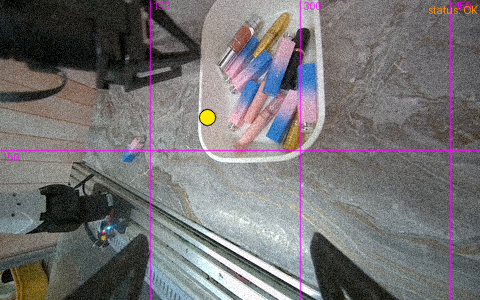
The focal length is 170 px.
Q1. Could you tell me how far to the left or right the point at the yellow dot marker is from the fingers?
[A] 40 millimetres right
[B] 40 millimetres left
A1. [B]

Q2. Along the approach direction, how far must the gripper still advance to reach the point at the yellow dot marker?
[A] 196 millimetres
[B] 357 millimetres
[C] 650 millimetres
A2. [A]

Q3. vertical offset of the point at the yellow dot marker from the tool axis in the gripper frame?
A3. 10 millimetres up.

